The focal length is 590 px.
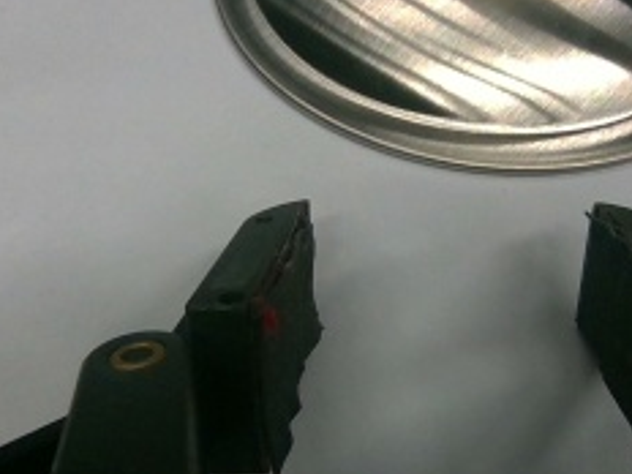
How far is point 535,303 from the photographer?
0.105 metres

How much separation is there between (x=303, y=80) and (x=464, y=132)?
0.038 meters

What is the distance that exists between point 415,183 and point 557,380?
4.8 centimetres

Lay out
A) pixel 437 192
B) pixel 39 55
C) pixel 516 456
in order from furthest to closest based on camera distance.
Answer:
pixel 39 55 > pixel 437 192 > pixel 516 456

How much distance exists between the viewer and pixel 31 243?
4.91 inches

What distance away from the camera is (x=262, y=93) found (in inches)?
5.41

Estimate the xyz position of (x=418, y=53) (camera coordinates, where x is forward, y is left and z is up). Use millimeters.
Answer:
(132, -23, 42)

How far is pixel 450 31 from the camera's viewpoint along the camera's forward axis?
0.133 meters

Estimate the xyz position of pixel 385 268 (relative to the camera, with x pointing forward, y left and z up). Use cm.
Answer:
(11.3, -1.4, -0.6)

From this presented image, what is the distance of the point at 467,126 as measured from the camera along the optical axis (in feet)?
0.403

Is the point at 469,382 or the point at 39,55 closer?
the point at 469,382

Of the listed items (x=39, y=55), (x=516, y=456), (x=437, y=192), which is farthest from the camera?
(x=39, y=55)

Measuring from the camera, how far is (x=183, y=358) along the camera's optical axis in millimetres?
64

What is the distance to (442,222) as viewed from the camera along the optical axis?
0.116 meters

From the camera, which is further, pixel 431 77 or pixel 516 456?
pixel 431 77

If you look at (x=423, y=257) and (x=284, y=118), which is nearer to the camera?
(x=423, y=257)

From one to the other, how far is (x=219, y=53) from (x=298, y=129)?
0.103 ft

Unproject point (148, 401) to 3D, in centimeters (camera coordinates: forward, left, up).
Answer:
(5.8, 1.5, -1.6)

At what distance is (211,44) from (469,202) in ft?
0.245

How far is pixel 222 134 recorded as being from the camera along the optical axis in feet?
0.437

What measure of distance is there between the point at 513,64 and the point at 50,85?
107mm

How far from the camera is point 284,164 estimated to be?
127 millimetres
